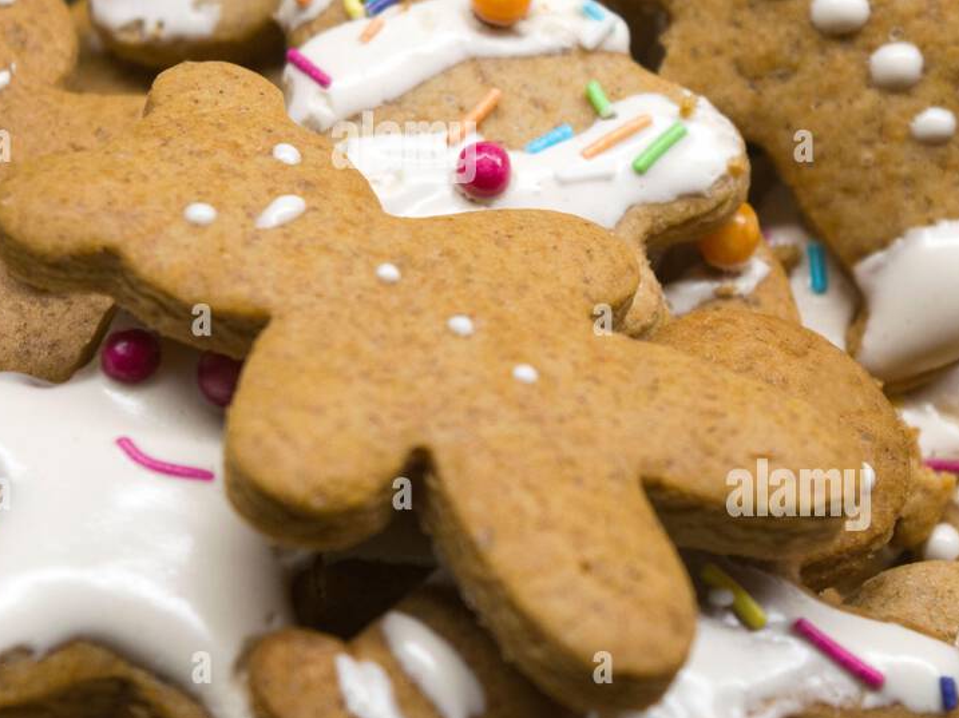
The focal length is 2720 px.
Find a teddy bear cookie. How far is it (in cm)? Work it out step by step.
Pixel: (419, 364)
Opposite edges: (28, 162), (801, 552)
Span in pixels = sqrt((801 - 28)^2 + (552 - 162)^2) = 866 px
Real span: about 7.0 cm
Depth = focal length * real span / span in pixels = 2720 * 7.0 / 866 = 22.0 cm
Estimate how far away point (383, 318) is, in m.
0.221
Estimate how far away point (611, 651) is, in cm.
20.4
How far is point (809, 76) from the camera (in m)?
0.264
